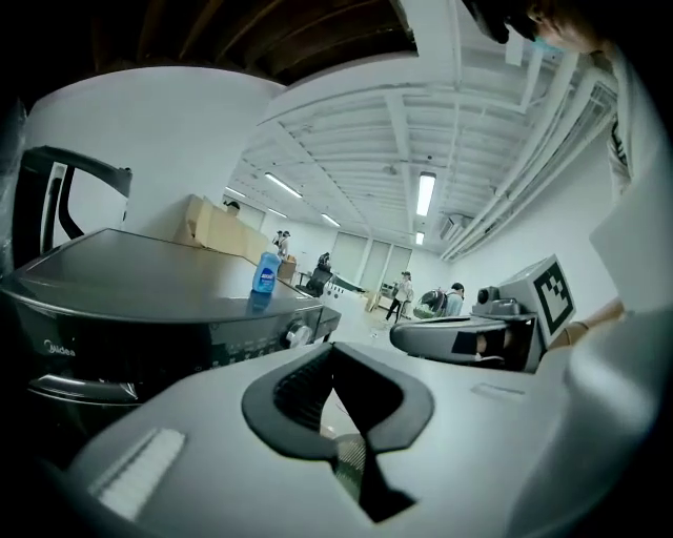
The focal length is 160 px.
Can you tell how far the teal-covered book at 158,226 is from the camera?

I can't see the teal-covered book here.

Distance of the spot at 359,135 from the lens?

5.7 feet

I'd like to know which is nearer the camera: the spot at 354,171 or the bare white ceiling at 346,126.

the bare white ceiling at 346,126

